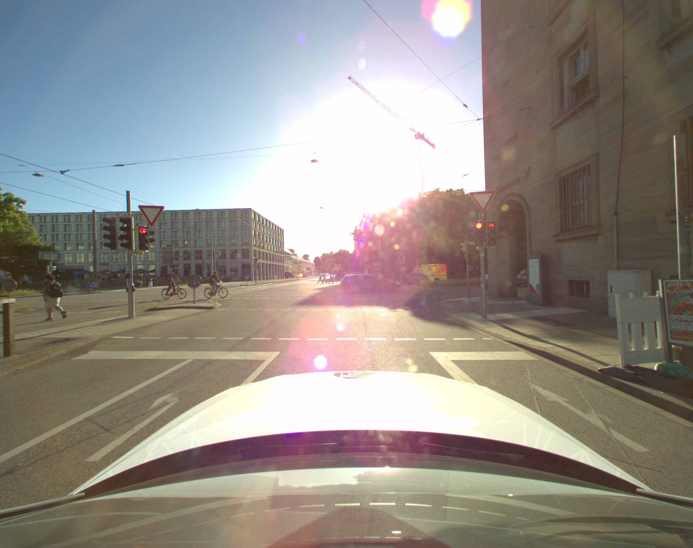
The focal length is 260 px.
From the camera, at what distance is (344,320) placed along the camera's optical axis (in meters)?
8.73

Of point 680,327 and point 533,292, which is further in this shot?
point 533,292

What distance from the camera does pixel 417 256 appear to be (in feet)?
155

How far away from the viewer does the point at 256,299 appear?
16375 millimetres

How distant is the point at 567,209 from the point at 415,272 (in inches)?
929

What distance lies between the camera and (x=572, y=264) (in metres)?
8.83

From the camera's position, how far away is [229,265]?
3006 inches

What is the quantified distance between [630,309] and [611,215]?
561 cm

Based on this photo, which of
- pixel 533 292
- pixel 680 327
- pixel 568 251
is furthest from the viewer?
pixel 533 292

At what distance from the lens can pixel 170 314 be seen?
992 cm

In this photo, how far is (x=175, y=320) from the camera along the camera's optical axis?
28.9ft

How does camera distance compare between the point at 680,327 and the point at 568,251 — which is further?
the point at 568,251

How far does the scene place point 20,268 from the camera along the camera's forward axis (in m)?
37.7

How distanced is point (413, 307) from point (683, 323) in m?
8.76

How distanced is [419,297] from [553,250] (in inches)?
301

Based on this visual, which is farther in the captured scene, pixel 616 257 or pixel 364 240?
pixel 364 240

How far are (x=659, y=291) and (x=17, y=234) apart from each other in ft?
202

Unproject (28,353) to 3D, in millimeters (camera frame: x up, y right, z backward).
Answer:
(-1514, -6110, -4909)

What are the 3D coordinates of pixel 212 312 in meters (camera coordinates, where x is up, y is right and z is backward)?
(-1.61, -5.59, -10.42)

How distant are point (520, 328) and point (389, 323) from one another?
3534mm

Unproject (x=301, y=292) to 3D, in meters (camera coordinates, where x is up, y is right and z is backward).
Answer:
(-1.64, -4.06, -21.06)

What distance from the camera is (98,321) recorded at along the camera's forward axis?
347 inches

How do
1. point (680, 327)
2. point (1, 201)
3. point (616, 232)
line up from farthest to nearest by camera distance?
point (1, 201)
point (616, 232)
point (680, 327)
